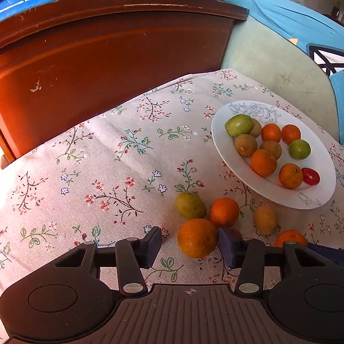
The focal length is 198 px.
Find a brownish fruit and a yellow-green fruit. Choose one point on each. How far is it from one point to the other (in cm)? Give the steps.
Brownish fruit: pixel (265, 218), depth ≈ 18.0 cm
Yellow-green fruit: pixel (191, 205), depth ≈ 17.5 cm
Offset across the image ≈ 7.4 cm
Depth offset = 18.0 - 17.5 = 0.5 cm
Distance = sqrt(offset across the image^2 + depth offset^2) = sqrt(7.4^2 + 0.5^2) = 7.4 cm
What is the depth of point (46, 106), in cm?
18.0
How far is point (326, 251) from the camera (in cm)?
14.1
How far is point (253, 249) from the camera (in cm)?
9.1
